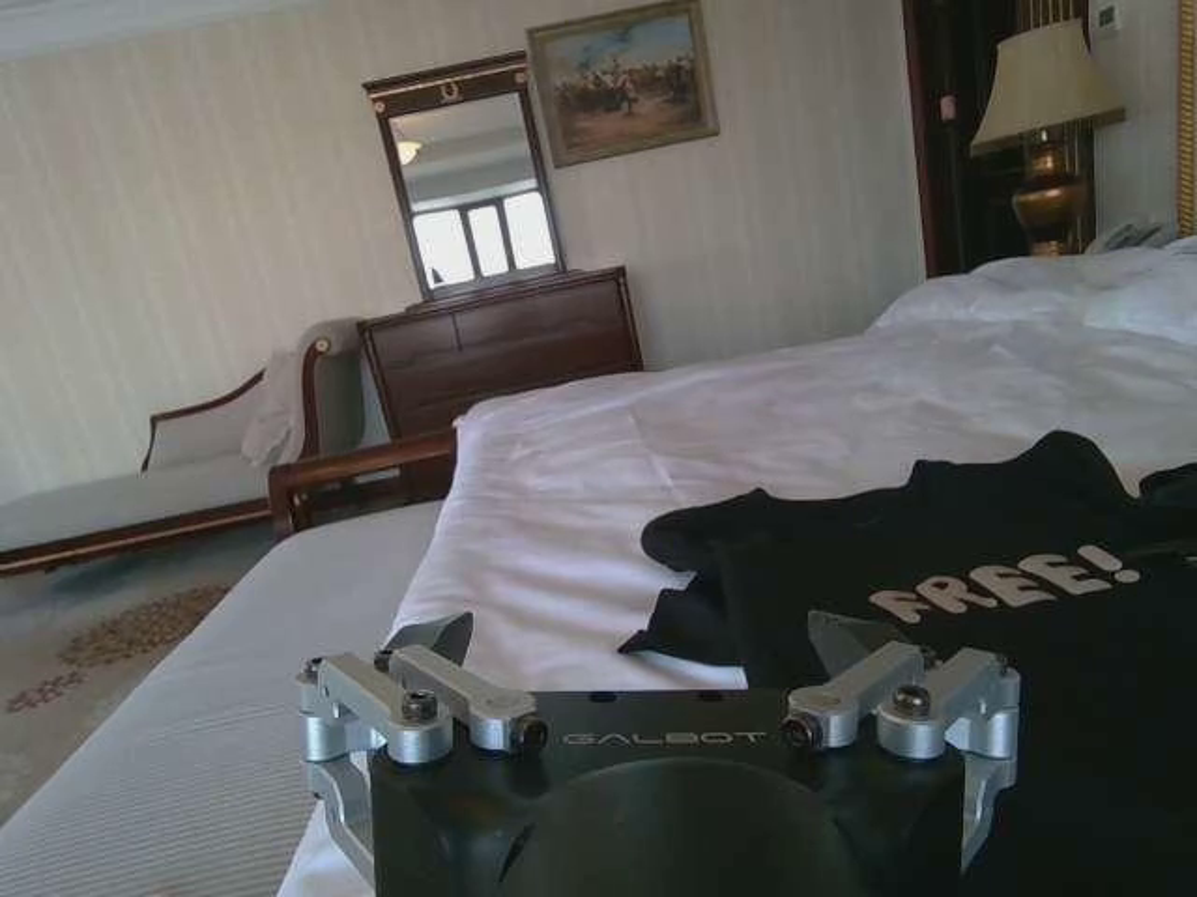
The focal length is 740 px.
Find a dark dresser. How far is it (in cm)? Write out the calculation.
Position in the image: (442, 355)
Edge pixels: (376, 382), (632, 308)
Size in pixels = sqrt((632 - 376)**2 + (382 - 308)**2) = 266 px
Actual size ~ 113.0 cm
Depth = focal length * actual size / size in pixels = 740 * 113.0 / 266 = 314.4 cm
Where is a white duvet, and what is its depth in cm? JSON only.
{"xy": [1007, 354], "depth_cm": 109.7}
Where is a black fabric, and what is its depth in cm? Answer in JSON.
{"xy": [982, 555], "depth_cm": 54.9}
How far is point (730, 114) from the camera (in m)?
3.464
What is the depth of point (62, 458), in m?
3.544
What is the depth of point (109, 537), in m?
2.950
